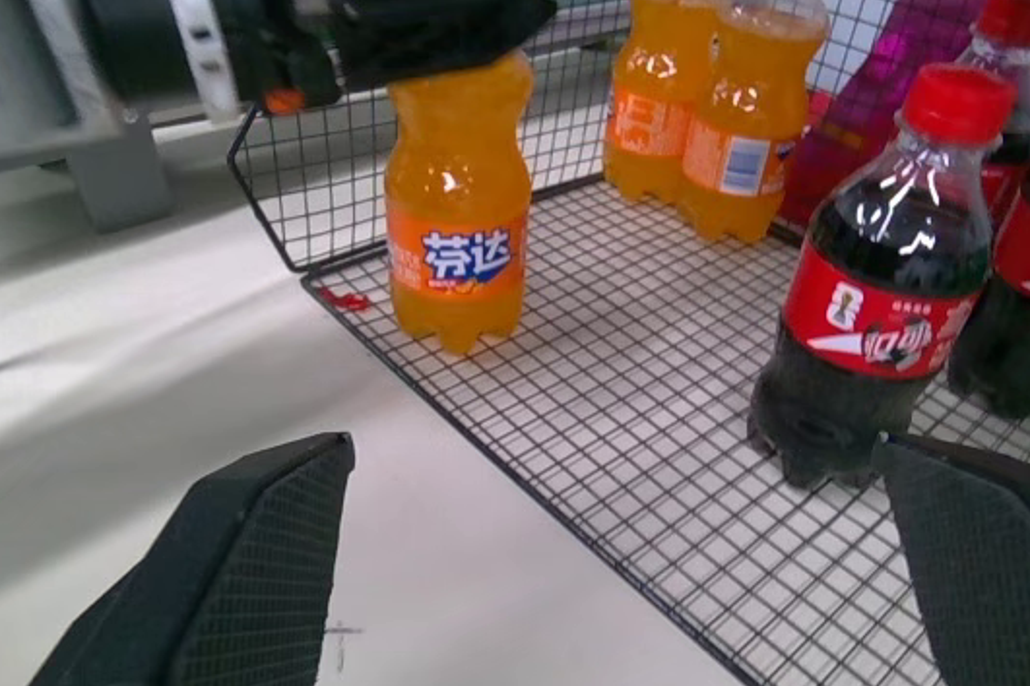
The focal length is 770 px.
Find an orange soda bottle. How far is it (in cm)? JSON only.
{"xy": [662, 70], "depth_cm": 43.5}
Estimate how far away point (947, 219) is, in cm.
24.5
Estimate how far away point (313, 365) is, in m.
0.35
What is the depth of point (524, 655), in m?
0.25
